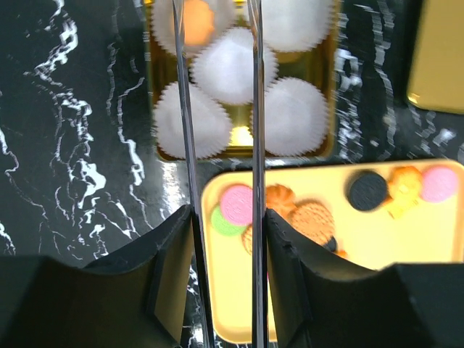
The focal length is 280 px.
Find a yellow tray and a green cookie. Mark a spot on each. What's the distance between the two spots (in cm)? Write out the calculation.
Yellow tray: at (425, 235), depth ≈ 33.9 cm
Green cookie: at (221, 225), depth ≈ 32.2 cm
Offset across the image ≈ 24.8 cm
Depth offset = 33.9 - 32.2 = 1.7 cm
Distance = √(offset across the image² + depth offset²) = √(24.8² + 1.7²) = 24.9 cm
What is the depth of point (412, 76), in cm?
29.8
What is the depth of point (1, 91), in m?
0.299
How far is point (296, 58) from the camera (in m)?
0.276
